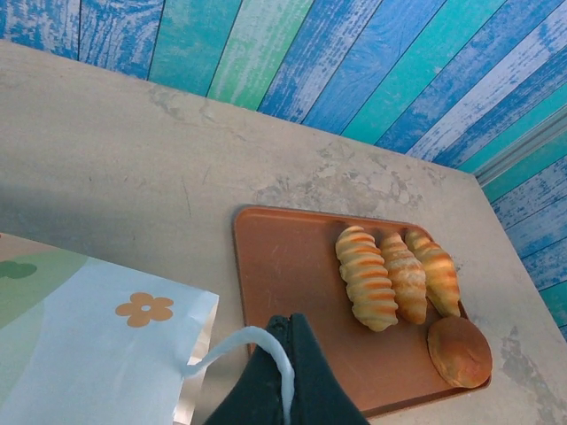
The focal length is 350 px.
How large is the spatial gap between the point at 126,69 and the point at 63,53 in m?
0.082

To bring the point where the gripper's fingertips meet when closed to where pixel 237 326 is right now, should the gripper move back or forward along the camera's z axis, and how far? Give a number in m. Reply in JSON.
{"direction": "forward", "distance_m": 0.283}

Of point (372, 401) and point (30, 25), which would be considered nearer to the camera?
point (372, 401)

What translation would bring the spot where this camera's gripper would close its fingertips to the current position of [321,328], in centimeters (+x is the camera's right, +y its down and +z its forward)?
(4.4, 10.8, 32.8)

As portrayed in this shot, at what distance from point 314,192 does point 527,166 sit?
0.614 metres

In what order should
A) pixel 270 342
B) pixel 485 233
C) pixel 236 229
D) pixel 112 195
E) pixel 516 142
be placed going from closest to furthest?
pixel 270 342 → pixel 112 195 → pixel 236 229 → pixel 485 233 → pixel 516 142

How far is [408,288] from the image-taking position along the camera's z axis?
482 millimetres

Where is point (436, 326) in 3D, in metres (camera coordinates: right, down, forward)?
(0.217, 0.163, 0.494)

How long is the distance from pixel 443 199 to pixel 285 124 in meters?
0.383

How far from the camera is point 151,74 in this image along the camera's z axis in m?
0.534

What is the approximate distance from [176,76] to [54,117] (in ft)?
0.649

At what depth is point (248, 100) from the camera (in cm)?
60.8

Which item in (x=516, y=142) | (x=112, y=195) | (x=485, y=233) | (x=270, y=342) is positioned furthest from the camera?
(x=516, y=142)

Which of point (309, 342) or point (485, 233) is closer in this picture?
point (309, 342)

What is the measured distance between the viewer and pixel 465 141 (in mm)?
806

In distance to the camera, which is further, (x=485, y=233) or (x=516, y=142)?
(x=516, y=142)

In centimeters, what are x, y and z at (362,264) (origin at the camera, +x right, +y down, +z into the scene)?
(10.4, 6.9, 46.3)

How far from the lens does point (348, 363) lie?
414 millimetres

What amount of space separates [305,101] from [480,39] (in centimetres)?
31.6

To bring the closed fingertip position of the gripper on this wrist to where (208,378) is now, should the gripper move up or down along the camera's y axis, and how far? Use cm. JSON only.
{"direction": "down", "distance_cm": 12.9}

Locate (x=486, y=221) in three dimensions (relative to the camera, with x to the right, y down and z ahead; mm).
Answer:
(460, 20, 782)

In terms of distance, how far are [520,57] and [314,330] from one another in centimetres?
62.3

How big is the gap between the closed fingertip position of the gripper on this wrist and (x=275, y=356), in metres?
0.027

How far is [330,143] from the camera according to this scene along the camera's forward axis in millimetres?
654

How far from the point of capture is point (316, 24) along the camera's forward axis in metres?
0.517

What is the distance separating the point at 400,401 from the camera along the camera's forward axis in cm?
42.0

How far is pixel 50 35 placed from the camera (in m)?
0.462
